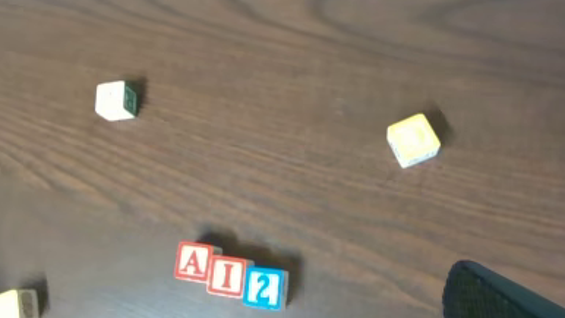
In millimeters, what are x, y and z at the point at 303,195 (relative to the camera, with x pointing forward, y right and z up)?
(425, 17, -31)

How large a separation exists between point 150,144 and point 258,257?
0.511 feet

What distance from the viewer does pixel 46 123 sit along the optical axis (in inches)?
19.51

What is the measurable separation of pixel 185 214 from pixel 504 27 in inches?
12.76

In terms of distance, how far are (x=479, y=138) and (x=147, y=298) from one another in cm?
31.5

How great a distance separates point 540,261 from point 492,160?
0.080 m

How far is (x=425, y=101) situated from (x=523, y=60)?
83 mm

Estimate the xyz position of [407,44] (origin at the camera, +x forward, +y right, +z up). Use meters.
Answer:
(0.443, 0.110, 0.103)

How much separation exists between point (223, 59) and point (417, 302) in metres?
0.277

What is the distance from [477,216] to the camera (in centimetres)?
39.8

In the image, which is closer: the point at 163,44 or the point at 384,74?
the point at 384,74

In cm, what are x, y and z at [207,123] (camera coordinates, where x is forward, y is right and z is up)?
(45.9, -7.4, 3.4)

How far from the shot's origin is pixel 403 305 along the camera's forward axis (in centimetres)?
39.1

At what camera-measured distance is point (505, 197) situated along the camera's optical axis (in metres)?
0.398

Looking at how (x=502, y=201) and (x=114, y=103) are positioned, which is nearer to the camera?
(x=502, y=201)

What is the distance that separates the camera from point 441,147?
41.6 cm

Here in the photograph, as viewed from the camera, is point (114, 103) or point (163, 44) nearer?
point (114, 103)

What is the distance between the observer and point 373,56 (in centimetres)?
44.5

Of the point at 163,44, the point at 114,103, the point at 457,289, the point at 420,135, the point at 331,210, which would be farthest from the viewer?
the point at 163,44

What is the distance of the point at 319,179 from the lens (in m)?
0.426

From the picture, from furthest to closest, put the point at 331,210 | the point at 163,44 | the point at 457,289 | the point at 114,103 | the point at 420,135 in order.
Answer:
the point at 163,44
the point at 114,103
the point at 331,210
the point at 420,135
the point at 457,289

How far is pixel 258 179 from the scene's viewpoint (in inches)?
17.17

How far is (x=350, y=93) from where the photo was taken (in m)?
0.441
